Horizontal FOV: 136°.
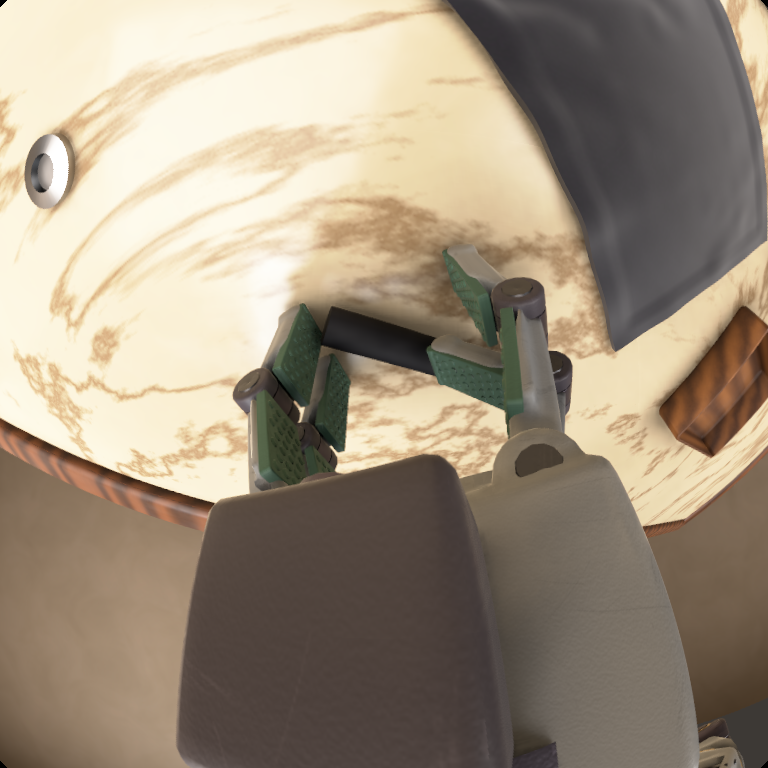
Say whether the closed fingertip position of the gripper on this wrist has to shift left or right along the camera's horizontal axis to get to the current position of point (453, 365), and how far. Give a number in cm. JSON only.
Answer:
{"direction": "right", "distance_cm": 2.3}

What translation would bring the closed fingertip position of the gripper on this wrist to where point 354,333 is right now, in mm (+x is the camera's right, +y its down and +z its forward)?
(-16, -3, -3)

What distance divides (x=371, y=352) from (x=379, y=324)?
12 mm

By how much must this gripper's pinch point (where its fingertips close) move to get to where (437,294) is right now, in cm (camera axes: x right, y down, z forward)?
(2.0, -2.2, 0.5)

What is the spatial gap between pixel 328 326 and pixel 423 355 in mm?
43

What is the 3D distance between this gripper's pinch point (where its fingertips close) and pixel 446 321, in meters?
0.032

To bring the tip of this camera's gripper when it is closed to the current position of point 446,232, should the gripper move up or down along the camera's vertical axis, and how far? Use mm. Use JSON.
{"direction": "up", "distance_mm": 43}

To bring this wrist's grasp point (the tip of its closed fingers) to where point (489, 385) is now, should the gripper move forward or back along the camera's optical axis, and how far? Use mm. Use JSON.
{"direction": "back", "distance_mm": 21}

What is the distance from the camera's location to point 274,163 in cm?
9.6

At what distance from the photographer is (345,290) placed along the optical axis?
136 mm

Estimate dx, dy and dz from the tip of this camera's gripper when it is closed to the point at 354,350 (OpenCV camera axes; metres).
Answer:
(-0.017, 0.004, 0.002)

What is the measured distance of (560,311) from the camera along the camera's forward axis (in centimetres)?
14.8

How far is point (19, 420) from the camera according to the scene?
17.3cm

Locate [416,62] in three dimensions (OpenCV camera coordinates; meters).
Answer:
(0.011, -0.113, 0.073)

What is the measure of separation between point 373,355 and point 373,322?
14 millimetres

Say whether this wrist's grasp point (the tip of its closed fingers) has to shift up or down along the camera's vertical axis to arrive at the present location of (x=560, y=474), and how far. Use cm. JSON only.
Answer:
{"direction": "down", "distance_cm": 3.2}

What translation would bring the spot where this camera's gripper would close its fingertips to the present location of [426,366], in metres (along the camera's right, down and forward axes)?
(0.015, 0.010, 0.009)

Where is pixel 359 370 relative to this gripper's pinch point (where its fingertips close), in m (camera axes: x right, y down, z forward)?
(-0.017, 0.011, 0.031)

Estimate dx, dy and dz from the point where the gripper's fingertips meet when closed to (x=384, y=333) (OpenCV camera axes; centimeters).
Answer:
(-0.4, -0.3, 0.1)

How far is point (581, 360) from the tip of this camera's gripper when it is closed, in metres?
0.122
